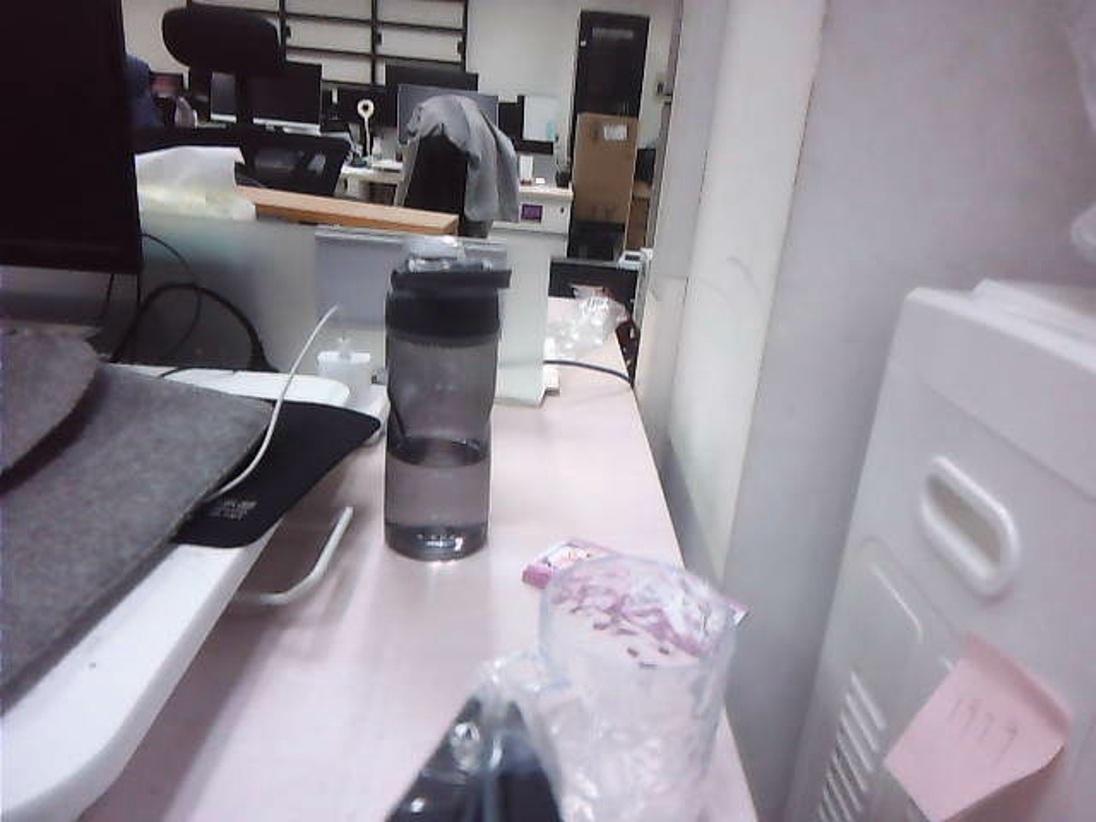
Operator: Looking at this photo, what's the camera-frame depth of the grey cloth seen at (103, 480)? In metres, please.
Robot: That's 0.411 m.
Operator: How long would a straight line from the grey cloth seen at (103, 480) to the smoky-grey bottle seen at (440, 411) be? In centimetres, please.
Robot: I get 18.5 cm.
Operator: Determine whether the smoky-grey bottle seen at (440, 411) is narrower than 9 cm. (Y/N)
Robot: Y.
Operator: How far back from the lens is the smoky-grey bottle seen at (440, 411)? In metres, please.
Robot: Maybe 0.487 m.
